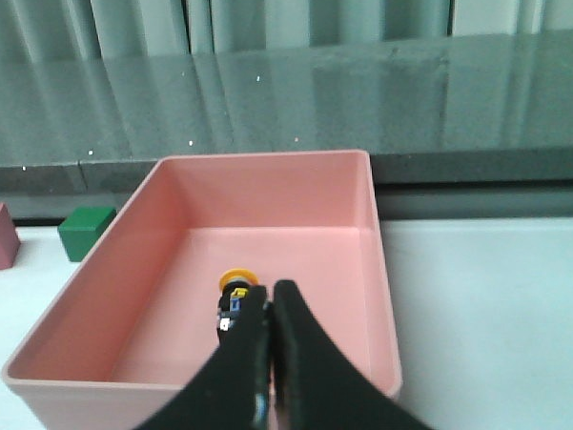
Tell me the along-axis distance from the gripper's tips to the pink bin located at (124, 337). 10.0 inches
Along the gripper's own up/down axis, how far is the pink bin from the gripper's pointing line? down: 8.0 inches
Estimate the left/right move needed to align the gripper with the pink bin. left: 5.3 inches
